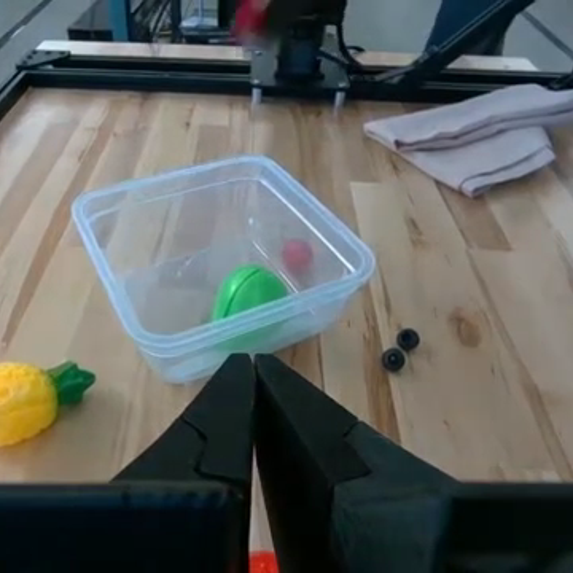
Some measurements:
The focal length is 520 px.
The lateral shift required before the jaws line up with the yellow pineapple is 125 mm to the left.
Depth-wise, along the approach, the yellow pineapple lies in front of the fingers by 154 mm.
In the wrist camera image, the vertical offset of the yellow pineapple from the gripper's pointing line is 102 mm down.
